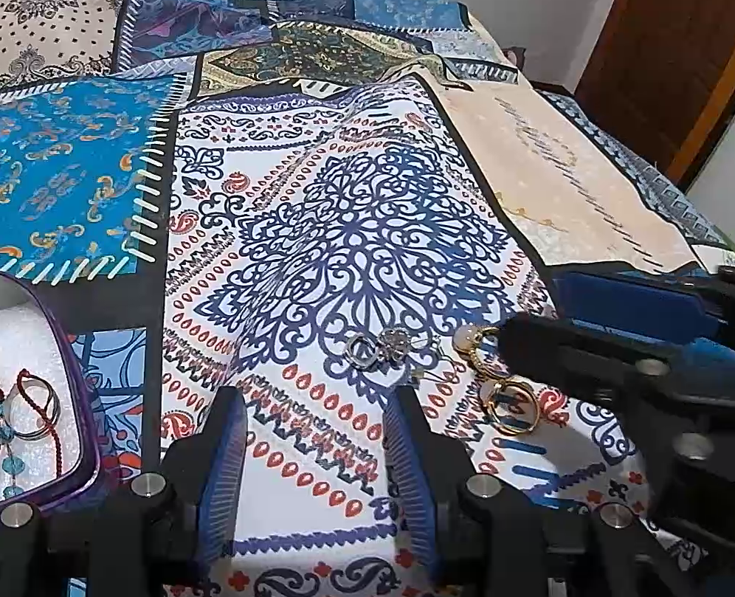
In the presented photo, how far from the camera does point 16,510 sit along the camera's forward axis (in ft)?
0.19

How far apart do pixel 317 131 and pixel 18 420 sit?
0.22 metres

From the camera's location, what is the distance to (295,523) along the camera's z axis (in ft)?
0.33

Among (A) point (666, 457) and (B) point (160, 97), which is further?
(B) point (160, 97)

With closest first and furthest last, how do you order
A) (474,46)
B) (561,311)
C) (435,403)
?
1. (435,403)
2. (561,311)
3. (474,46)

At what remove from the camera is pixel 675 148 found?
1.38 metres

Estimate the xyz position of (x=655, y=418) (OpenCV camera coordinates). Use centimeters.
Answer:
(6.1, 2.5, 7.9)

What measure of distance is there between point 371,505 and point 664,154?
1880 millimetres

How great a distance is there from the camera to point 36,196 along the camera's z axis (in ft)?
0.63

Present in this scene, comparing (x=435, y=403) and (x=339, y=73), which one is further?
(x=339, y=73)

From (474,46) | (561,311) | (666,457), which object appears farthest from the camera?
(474,46)

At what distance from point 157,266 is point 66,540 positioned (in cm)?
15.1

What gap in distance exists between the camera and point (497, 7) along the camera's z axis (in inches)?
59.81

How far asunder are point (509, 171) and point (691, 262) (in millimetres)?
134

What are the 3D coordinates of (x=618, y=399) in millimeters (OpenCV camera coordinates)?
(60, 24, 94)

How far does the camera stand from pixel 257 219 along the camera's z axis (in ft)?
0.71

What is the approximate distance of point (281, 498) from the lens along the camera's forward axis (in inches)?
4.18

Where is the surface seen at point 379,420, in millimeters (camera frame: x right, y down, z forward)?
(4, 35, 129)

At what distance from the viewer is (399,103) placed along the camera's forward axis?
24.6 cm

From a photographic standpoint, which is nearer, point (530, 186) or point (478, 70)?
point (530, 186)

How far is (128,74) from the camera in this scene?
34.0cm

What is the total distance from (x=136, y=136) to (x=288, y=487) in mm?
228

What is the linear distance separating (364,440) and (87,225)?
0.17m
